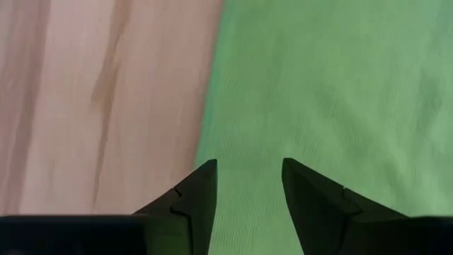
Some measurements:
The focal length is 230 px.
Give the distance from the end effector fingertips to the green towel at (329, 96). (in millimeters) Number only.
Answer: 92
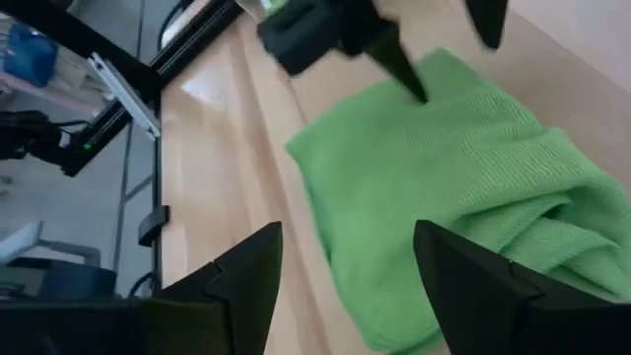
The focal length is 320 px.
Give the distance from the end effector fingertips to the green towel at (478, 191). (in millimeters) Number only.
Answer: 107
